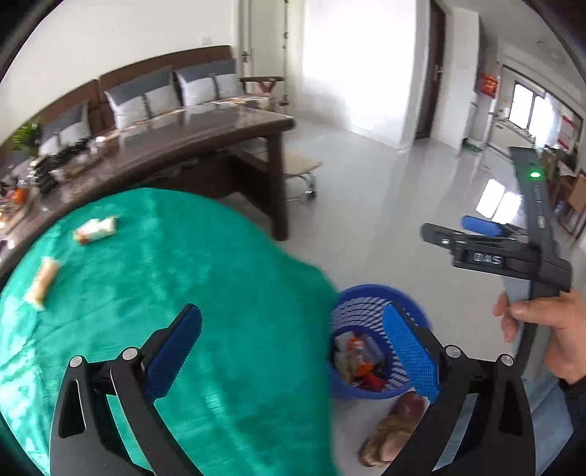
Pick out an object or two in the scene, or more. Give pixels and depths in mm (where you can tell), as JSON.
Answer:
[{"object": "green tablecloth", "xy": [220, 293], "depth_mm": 198}, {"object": "tan wrapped bar", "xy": [42, 282]}, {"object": "white-and-orange packet", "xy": [96, 230]}]

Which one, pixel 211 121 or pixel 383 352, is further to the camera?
pixel 211 121

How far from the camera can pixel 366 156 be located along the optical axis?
166.1cm

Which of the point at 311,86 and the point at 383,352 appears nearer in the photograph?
the point at 383,352

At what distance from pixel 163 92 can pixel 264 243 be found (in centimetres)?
190.5

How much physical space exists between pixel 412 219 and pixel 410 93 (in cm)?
140.2

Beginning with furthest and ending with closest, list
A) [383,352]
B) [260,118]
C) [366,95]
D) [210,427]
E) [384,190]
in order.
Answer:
[366,95] > [384,190] > [260,118] > [383,352] > [210,427]

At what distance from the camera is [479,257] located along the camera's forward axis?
0.117 meters

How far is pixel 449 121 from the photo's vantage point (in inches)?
86.76

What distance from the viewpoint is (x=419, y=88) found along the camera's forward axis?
1530 millimetres

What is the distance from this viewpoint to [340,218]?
104.0cm

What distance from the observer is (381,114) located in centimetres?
183.6

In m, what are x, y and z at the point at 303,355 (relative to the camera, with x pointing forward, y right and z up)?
(0.158, 0.008, -0.084)

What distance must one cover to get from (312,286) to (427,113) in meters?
3.165

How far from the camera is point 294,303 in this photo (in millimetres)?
193

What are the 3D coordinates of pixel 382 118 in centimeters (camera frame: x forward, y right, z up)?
(185.2, 90.0, 126.6)

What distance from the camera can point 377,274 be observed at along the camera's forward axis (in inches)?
31.78

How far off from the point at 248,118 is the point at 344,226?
0.623 meters
